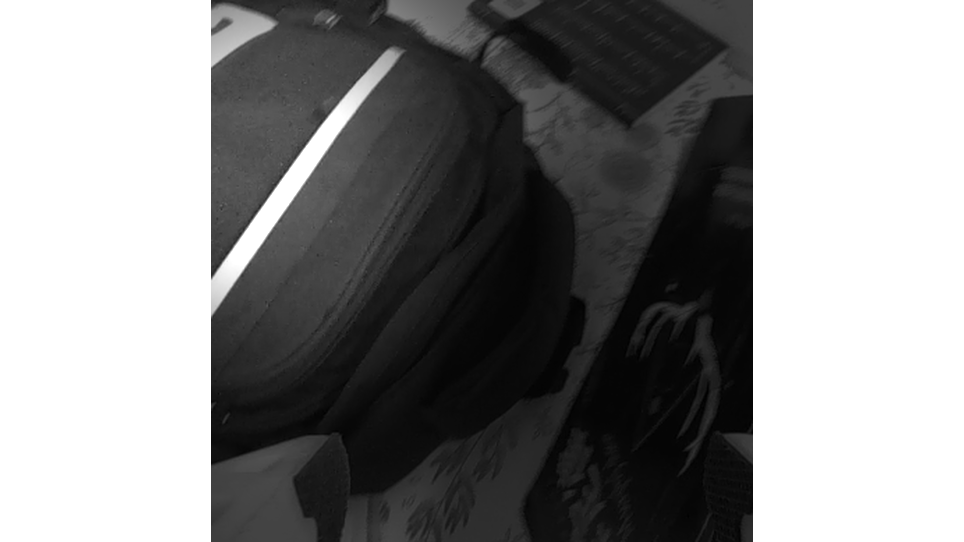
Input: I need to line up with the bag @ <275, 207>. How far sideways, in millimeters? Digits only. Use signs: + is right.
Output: -124
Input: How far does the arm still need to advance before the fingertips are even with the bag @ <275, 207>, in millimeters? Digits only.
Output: 188
